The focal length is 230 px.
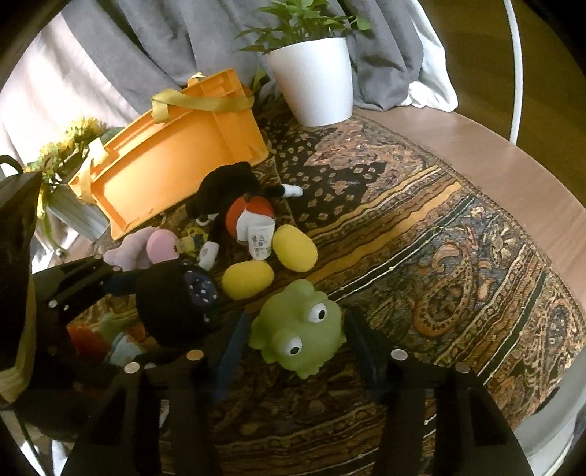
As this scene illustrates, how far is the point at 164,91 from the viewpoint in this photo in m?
0.169

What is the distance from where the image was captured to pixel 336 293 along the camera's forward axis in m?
0.145

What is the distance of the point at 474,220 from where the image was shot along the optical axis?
0.472ft

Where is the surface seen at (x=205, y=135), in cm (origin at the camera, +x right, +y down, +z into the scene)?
(-11.2, -14.4, 23.8)

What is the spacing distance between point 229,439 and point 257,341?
70mm

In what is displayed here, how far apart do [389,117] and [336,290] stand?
0.336 meters

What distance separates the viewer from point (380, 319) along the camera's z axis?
12.4 centimetres

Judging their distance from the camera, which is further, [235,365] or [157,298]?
[157,298]

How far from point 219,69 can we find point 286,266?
1.446 ft

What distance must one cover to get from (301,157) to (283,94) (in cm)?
15.7

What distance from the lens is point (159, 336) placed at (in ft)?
0.363

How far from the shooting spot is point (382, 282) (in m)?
0.140

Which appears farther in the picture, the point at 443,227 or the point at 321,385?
the point at 443,227

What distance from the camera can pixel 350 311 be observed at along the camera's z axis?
10.5 cm

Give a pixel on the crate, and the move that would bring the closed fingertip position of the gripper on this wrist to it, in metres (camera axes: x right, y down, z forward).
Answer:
(172,161), offset (-0.164, -0.155, 0.119)

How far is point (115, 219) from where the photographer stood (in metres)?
0.265

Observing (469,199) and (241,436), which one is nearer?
(241,436)

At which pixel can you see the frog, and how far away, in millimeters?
(299, 326), 97 millimeters

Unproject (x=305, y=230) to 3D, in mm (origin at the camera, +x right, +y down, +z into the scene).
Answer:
(8, -18, 189)
